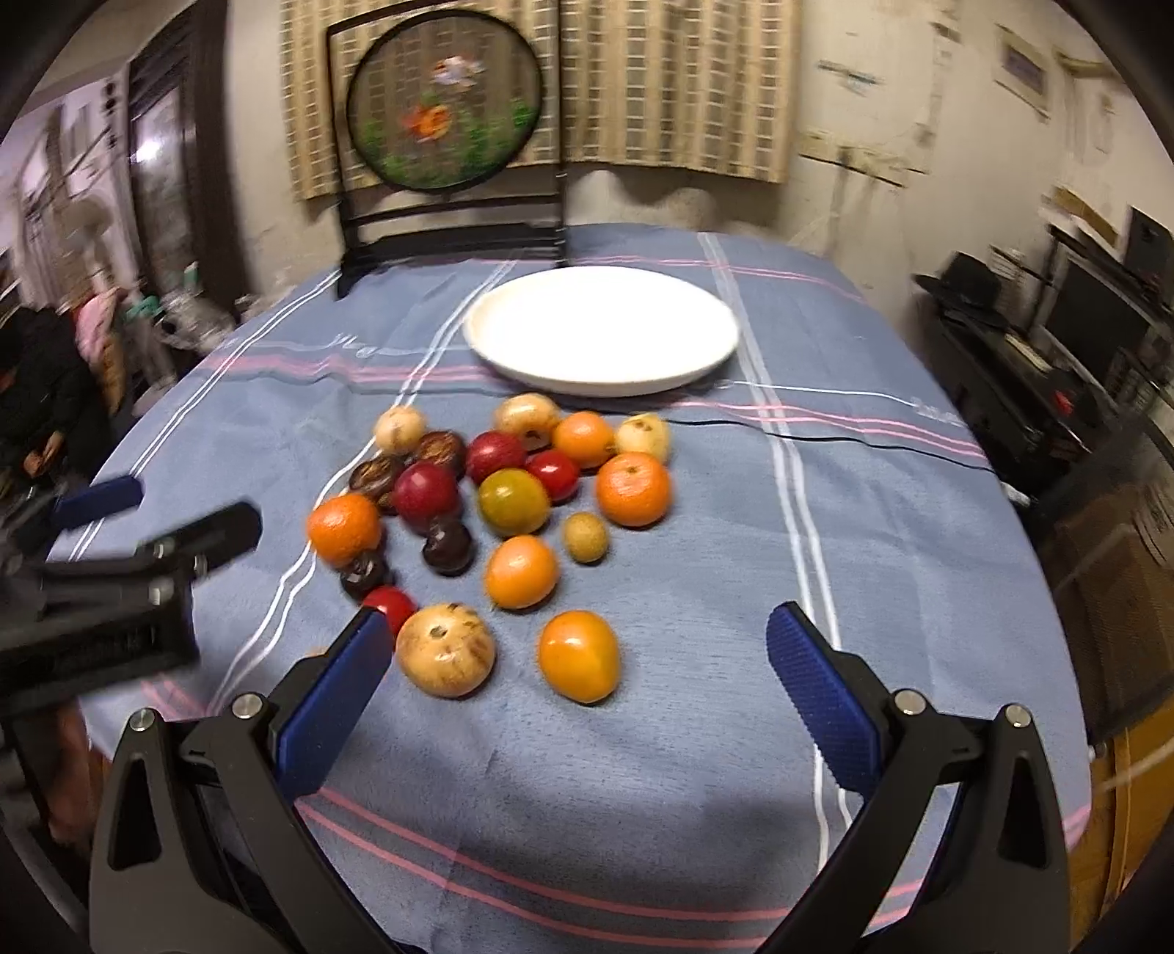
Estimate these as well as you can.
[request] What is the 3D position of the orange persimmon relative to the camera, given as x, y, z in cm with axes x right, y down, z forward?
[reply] (0.0, 7.4, 17.8)
